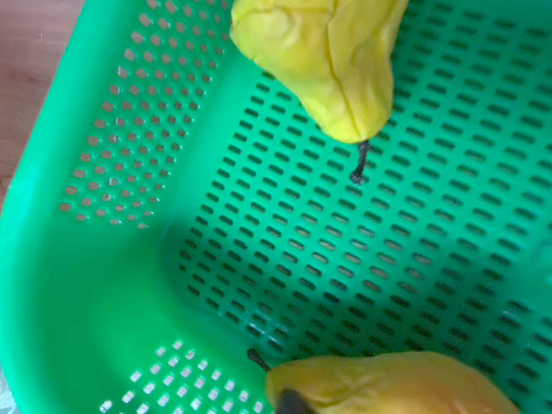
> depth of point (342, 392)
19.2 cm.
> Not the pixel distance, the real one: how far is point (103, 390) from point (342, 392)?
9.1 cm.
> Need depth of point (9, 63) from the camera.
27.1 cm.
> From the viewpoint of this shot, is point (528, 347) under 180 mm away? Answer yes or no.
No.
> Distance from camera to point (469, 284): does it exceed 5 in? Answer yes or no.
Yes.
